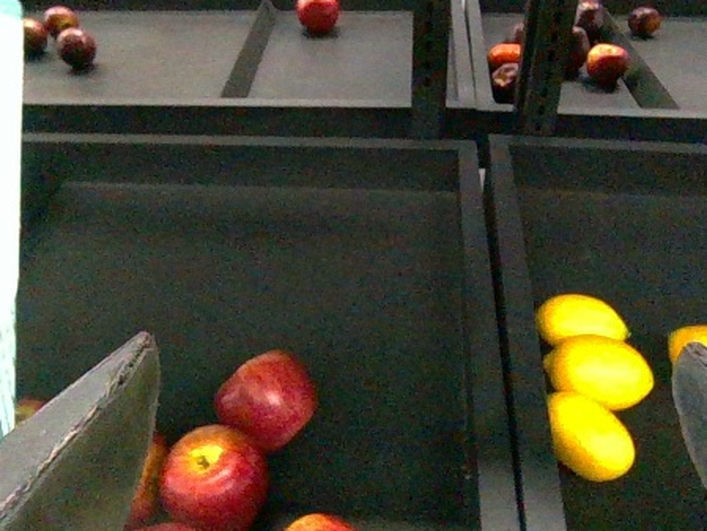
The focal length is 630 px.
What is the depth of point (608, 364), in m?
0.559
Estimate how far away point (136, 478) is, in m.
0.092
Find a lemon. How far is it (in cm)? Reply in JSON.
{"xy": [592, 441], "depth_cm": 50.2}
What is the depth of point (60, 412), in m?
0.078
